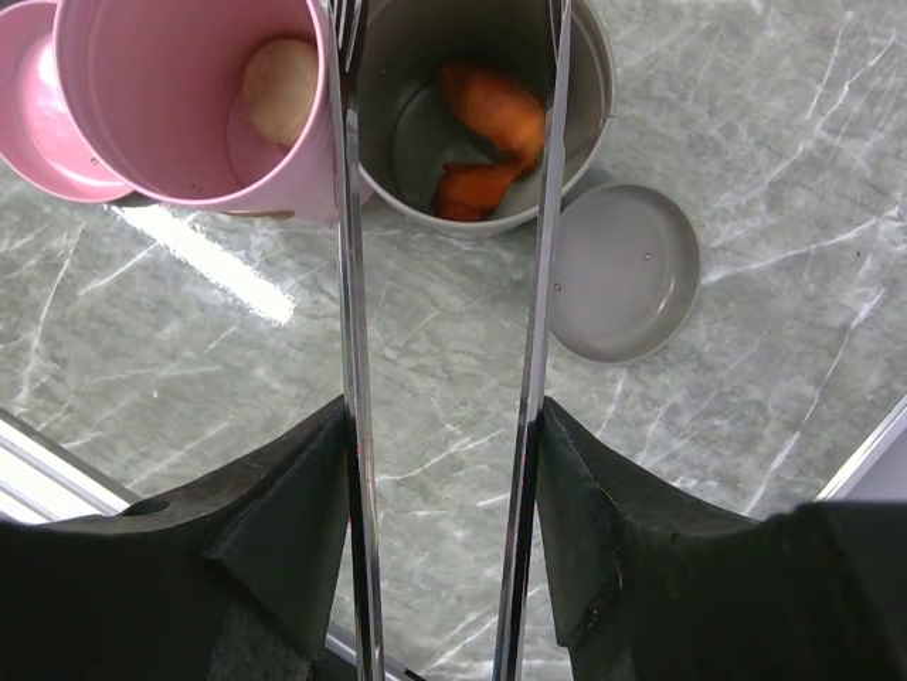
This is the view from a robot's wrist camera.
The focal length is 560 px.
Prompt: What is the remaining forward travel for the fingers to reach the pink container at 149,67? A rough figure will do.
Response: That'd be 0.18 meters.

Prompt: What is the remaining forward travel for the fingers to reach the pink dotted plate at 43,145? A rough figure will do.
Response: That'd be 0.24 meters.

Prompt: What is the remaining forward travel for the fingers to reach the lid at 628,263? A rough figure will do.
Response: That'd be 0.19 meters.

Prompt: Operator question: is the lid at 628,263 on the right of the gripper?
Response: Yes.

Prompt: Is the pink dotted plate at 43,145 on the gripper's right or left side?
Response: I'm going with left.

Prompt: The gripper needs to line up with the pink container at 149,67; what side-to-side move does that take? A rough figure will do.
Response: It comes to 0.14 meters left.

